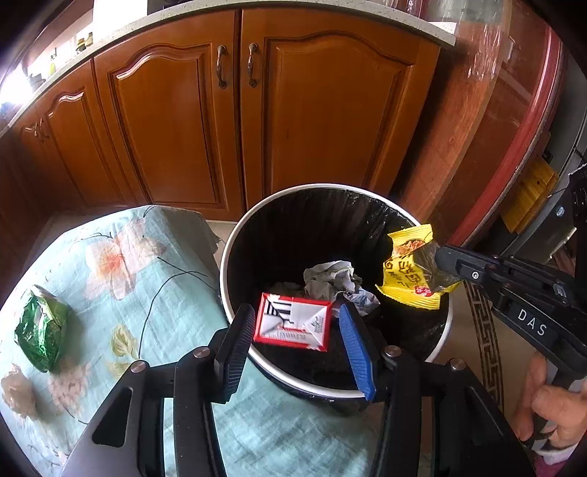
The distance from the camera to the spot at pixel (455, 158) is 0.419 m.
The spot at pixel (285, 436) and the spot at pixel (170, 192) differ in depth, and the closer of them is the spot at pixel (285, 436).
Straight-line distance, the spot at pixel (397, 180) to the spot at pixel (170, 192): 0.809 m.
The spot at pixel (457, 166) sits 0.413 m from the camera.
